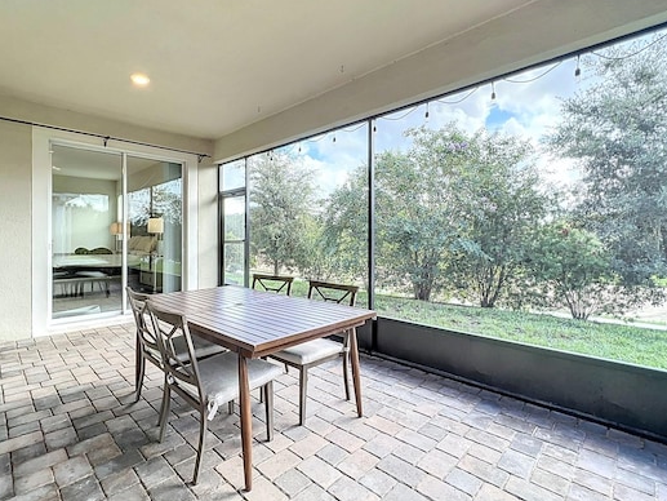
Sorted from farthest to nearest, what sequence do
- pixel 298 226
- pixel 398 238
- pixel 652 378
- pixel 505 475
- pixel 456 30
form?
pixel 298 226, pixel 398 238, pixel 456 30, pixel 652 378, pixel 505 475

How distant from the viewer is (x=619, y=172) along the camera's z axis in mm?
2377

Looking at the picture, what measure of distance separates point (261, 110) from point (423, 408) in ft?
12.5

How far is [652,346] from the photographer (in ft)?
7.71

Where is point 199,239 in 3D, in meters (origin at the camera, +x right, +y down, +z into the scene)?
(-2.29, -0.20, 5.61)

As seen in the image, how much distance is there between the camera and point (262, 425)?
89.9 inches

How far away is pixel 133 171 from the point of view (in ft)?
16.1

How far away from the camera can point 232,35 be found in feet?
8.59

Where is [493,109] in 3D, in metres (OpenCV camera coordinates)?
(1.35, -1.21, 2.93)

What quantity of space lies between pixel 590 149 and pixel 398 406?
90.8 inches

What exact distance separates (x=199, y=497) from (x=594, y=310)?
2.76 metres

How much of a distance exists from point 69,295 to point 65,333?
0.56 meters

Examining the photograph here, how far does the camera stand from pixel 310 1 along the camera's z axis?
227 cm

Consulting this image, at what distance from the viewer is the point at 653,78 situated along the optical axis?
7.41 ft

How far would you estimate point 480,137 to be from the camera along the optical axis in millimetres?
3058

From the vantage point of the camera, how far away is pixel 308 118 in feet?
13.1

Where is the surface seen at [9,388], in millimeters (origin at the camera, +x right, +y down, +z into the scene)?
(-2659, 1120, 2679)

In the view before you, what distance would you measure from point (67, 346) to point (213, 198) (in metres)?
3.01

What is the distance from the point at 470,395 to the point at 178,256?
4685 millimetres

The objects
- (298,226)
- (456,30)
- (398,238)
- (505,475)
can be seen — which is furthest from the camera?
(298,226)

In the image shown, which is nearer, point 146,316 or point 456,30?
point 456,30

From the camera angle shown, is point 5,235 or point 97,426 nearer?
point 97,426
